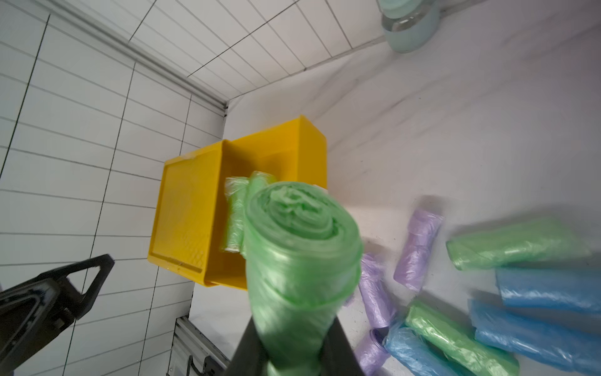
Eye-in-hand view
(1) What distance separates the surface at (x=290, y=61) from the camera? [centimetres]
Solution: 53.7
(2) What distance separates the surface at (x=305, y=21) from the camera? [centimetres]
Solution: 42.7
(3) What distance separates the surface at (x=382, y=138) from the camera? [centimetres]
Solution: 38.6
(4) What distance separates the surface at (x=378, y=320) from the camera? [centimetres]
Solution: 30.9
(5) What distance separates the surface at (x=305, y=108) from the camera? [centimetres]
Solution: 52.2
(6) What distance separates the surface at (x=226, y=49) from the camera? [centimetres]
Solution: 54.0
